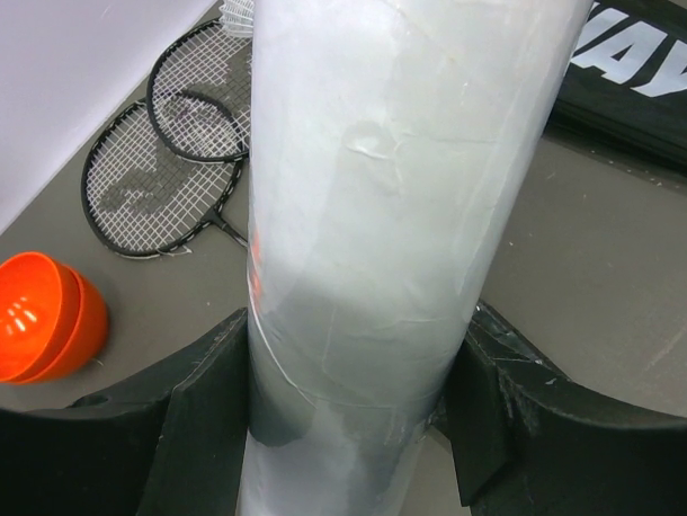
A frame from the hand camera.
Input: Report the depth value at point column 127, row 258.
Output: roughly 46.5 cm
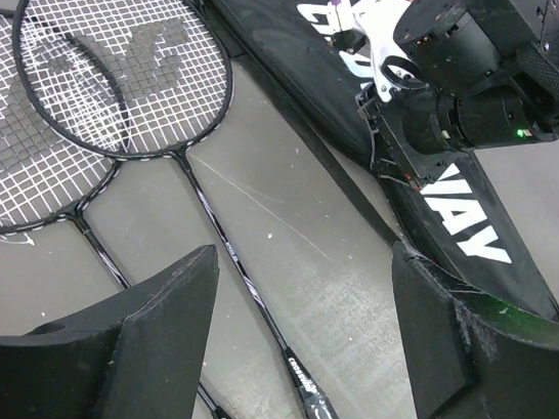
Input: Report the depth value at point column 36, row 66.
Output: roughly 39.3 cm
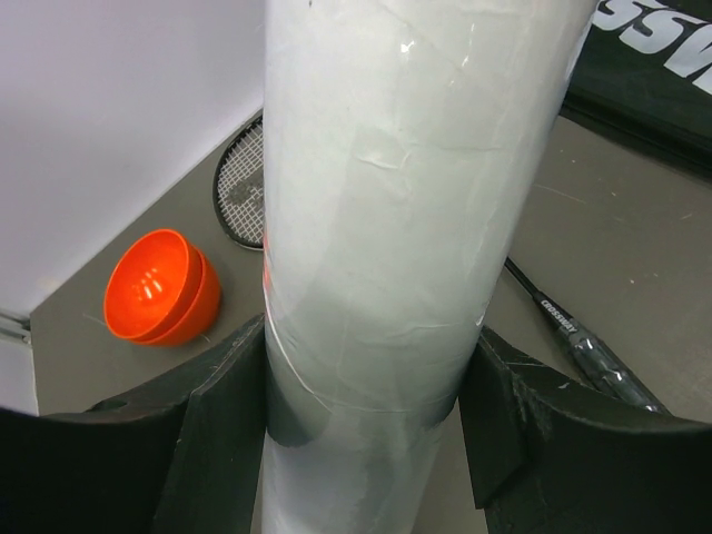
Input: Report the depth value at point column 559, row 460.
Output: roughly 6.6 cm
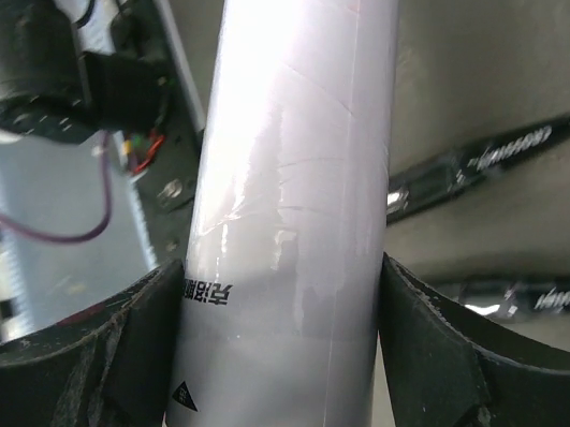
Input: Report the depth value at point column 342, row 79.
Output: roughly 12.0 cm
